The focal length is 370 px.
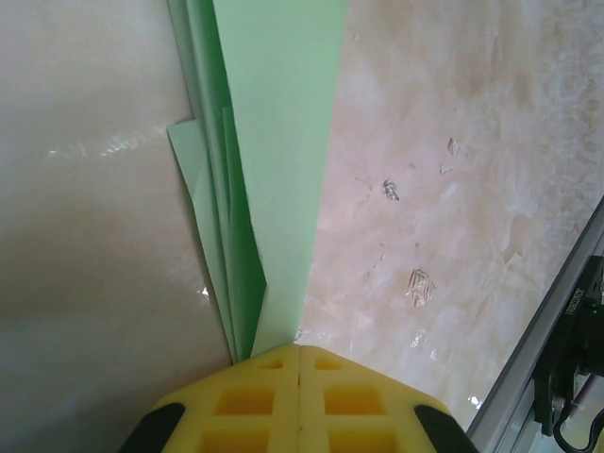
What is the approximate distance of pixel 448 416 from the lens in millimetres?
61

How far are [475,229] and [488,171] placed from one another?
0.029 m

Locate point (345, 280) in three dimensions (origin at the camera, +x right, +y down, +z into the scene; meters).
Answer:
(0.015, 0.015, 0.109)

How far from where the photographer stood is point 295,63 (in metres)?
0.080

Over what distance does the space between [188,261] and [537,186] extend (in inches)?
9.23

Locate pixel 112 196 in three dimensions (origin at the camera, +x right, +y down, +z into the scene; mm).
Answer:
(-31, -6, 63)

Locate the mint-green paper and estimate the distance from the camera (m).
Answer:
(278, 123), 0.079 m

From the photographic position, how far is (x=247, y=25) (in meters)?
0.072

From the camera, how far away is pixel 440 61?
132 millimetres

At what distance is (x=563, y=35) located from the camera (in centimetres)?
23.4

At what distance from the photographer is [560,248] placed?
0.950 feet

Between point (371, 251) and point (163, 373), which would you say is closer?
point (163, 373)

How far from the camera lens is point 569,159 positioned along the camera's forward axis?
27.8cm

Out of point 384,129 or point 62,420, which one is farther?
point 384,129

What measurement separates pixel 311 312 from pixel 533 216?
196mm

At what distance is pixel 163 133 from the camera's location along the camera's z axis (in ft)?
0.223

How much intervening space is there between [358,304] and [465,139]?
0.290ft

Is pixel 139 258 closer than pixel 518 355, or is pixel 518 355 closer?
pixel 139 258
